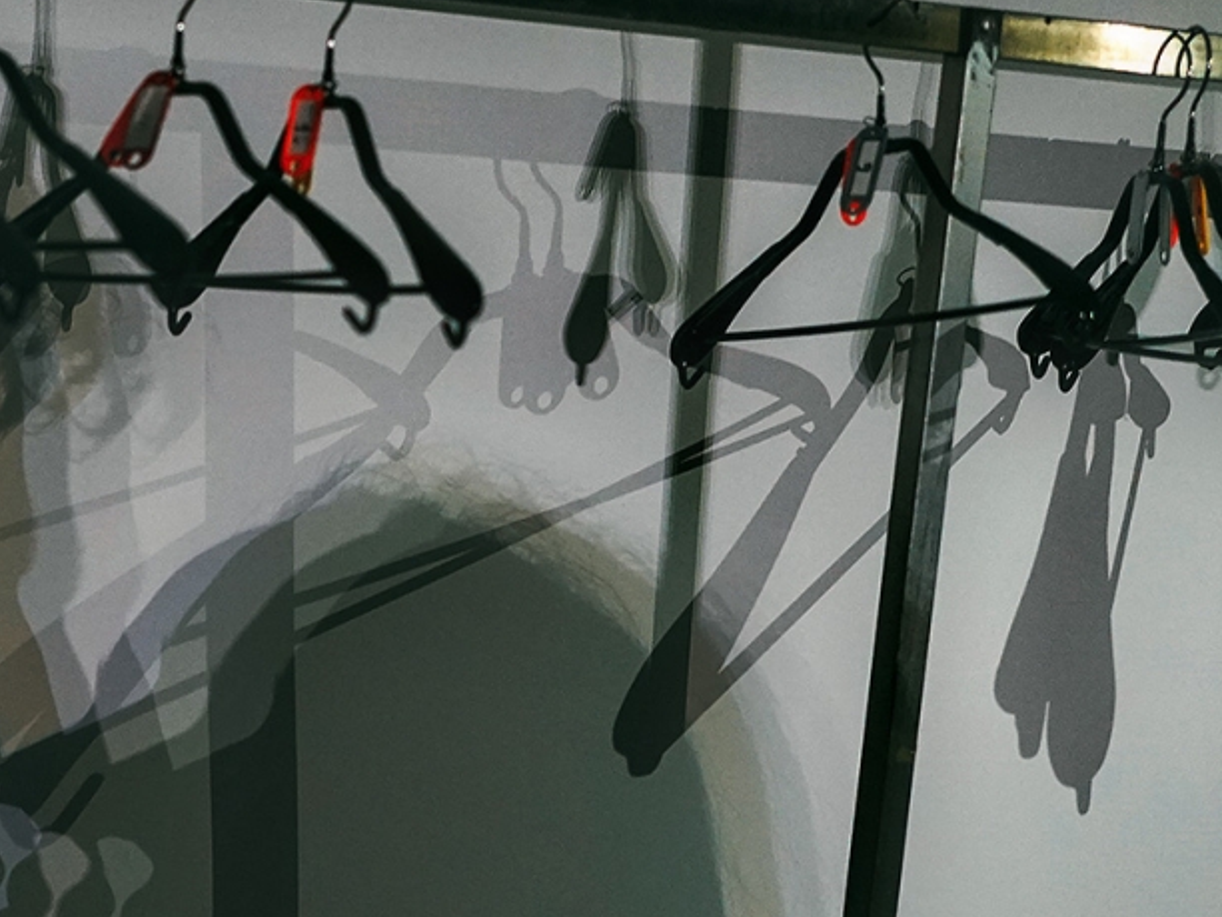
- Please tell me the depth of the metal support pole at pixel (879,856) as seen from the camera.
1: 3.2 meters
2: 4.6 meters
3: 2.2 meters
4: 6.6 meters
- 3
